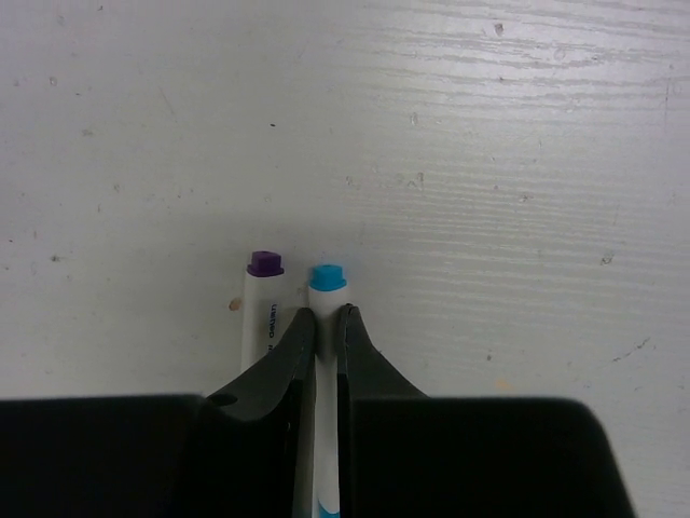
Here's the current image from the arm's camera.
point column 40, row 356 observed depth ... 166mm
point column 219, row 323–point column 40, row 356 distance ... 76mm
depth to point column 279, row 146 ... 142mm
